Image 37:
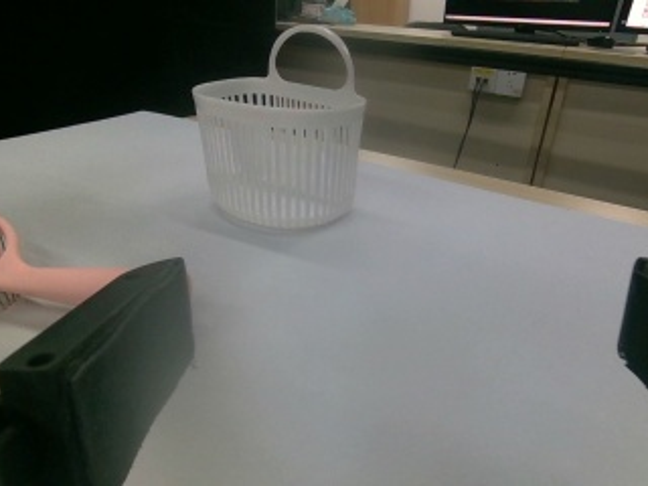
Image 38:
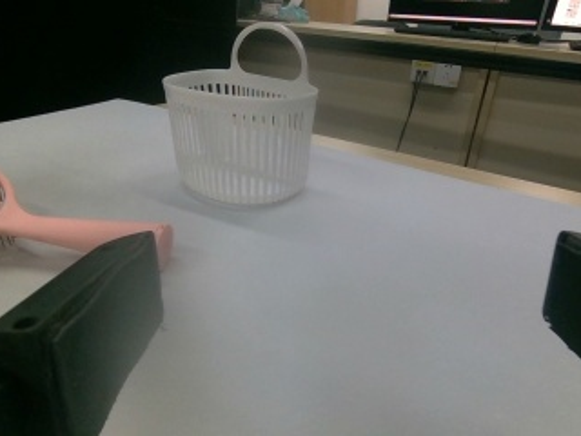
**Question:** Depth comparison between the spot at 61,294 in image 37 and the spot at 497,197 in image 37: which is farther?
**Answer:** spot at 497,197 in image 37

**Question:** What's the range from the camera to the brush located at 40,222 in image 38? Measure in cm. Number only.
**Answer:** 25.7

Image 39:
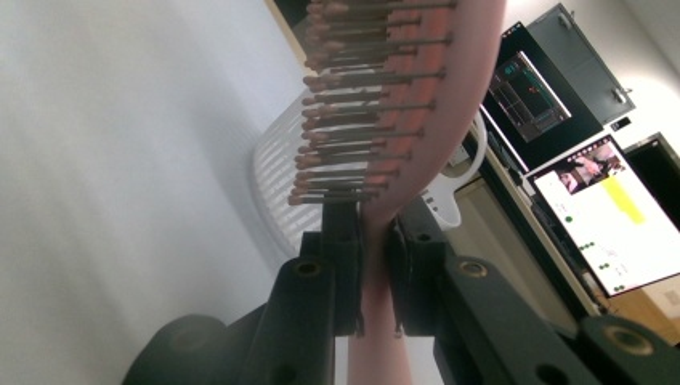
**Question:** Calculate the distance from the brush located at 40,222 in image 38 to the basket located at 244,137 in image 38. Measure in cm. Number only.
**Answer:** 14.8

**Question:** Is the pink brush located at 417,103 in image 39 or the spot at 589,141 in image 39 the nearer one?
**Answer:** pink brush located at 417,103 in image 39

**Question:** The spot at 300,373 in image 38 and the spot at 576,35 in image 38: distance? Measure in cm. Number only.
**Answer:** 177.7

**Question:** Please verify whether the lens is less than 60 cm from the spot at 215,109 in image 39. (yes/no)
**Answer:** yes

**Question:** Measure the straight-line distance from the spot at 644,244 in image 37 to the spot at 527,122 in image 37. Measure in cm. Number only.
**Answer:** 118.1

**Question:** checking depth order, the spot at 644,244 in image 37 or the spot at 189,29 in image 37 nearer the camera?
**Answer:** spot at 644,244 in image 37

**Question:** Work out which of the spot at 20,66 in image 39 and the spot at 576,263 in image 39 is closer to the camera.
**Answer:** spot at 20,66 in image 39

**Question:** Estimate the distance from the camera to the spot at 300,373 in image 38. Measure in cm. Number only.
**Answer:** 19.4

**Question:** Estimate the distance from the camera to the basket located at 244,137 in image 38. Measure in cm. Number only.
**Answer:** 31.1

